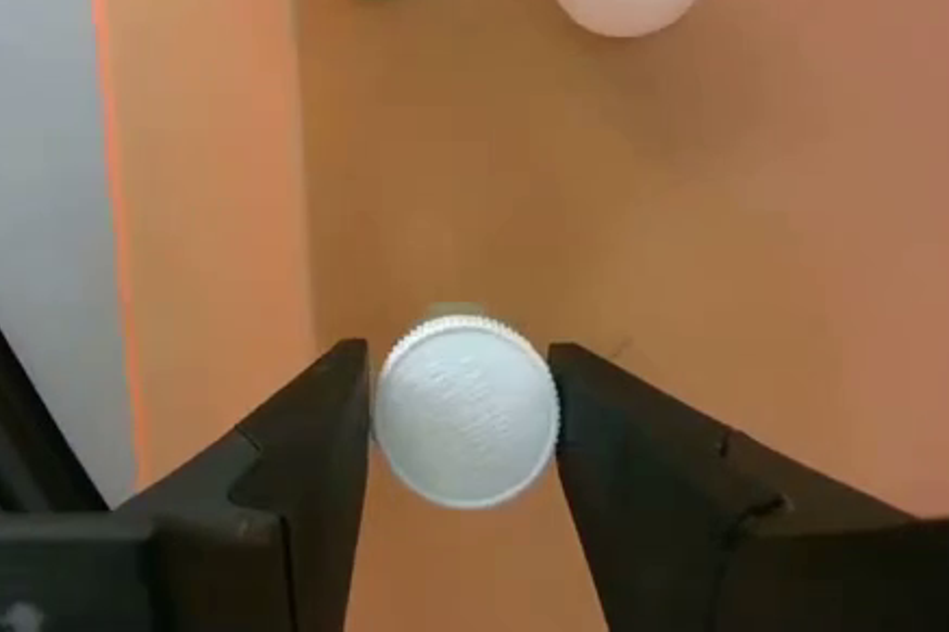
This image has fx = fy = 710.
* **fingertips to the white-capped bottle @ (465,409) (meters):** 0.016
